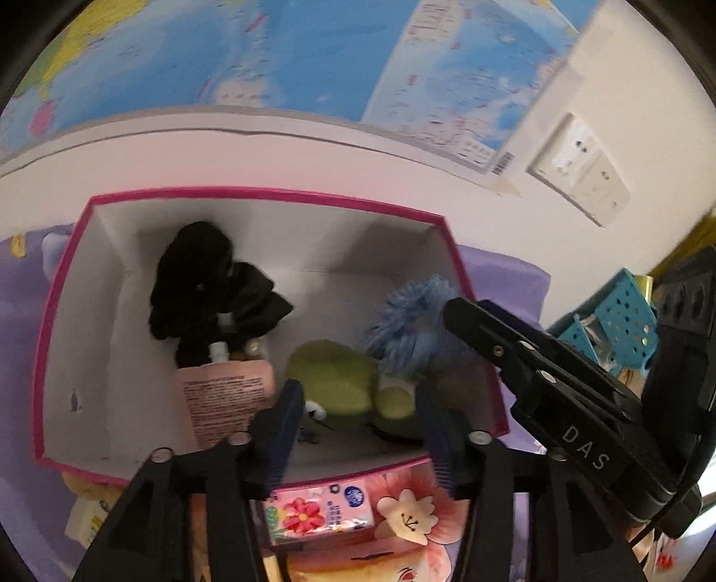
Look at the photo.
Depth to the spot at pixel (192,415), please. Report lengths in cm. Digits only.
14.4

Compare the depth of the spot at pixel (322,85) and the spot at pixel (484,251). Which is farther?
spot at pixel (484,251)

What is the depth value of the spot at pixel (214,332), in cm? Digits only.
17.2

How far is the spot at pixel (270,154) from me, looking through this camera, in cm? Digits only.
17.3

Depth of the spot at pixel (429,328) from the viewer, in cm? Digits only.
16.7

